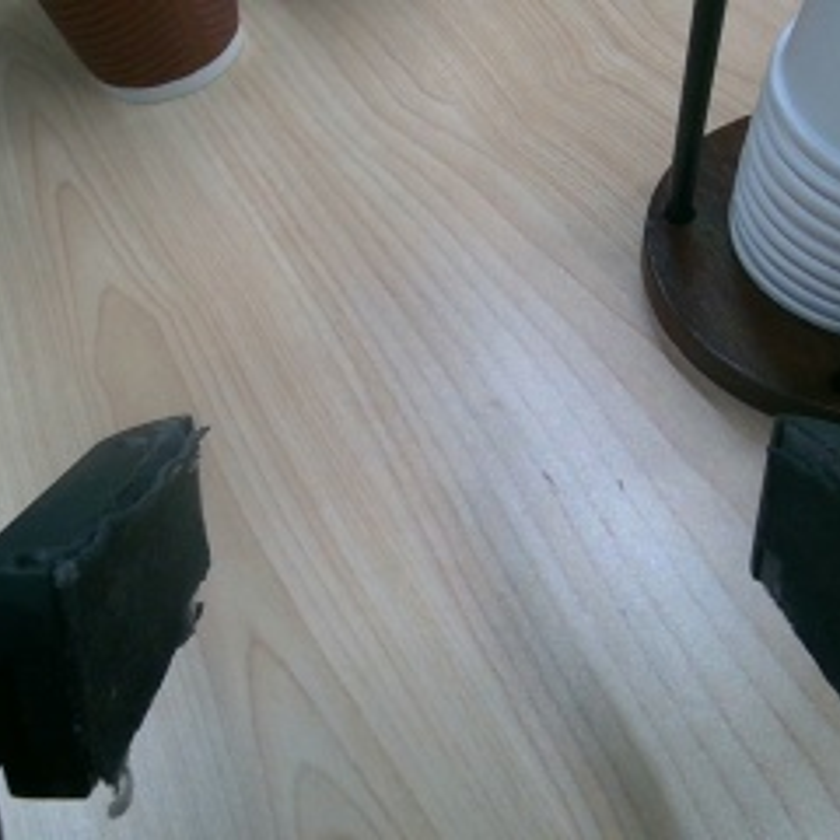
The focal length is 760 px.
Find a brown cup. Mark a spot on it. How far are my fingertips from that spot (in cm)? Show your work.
Where the fingertips would meet: at (478, 464), depth ≈ 11.2 cm
Brown cup: at (155, 43), depth ≈ 26.9 cm
Ahead = object depth - fingertip depth = 26.9 - 11.2 = 15.7 cm
Right of the fingertips ≈ -10.2 cm
Down from the fingertips ≈ -14.0 cm
Straight-line distance = √(ahead² + right² + down²) = √(15.7² + (-10.2)² + (-14.0)²) = 23.4 cm
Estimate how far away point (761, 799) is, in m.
0.15
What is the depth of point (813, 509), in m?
0.09
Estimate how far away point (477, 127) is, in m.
0.25
